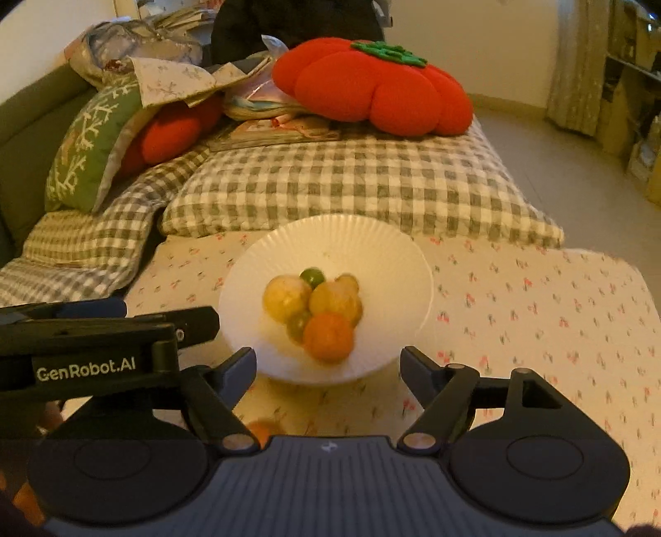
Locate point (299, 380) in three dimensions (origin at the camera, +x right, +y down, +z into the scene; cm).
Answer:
(-2.2, 7.9, 23.5)

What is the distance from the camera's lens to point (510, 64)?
145.0 cm

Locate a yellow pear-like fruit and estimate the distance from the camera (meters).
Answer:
[335, 302], 0.270 meters

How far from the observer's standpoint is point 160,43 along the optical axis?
67.7 cm

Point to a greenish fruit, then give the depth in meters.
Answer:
(298, 324), 0.272 meters

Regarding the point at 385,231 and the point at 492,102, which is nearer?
the point at 385,231

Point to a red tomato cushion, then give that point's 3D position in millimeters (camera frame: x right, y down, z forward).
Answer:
(372, 83), at (66, -292, 384)

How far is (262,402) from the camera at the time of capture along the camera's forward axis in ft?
0.89

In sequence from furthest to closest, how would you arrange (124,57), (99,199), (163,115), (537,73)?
(537,73)
(124,57)
(163,115)
(99,199)

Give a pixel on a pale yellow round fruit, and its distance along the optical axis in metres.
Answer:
[287, 298], 0.286 metres

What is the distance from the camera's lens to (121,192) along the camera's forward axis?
47.3 centimetres

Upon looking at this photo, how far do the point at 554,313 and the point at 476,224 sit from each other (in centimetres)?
15.2

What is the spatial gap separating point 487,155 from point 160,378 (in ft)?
1.65

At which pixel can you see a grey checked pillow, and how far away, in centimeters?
[351,186], 38.9 centimeters

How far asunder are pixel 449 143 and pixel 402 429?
0.42 metres

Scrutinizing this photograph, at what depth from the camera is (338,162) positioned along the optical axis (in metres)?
0.41

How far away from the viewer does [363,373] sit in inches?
9.11

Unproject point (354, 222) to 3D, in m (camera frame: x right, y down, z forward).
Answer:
(0.032, -0.069, 0.357)

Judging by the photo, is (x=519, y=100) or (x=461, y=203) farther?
(x=519, y=100)

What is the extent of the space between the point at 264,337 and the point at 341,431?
0.373 feet

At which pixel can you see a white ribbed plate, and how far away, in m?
[326, 231], 0.362 m

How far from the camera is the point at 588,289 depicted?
295 mm

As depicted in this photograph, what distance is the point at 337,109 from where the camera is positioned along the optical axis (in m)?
0.41
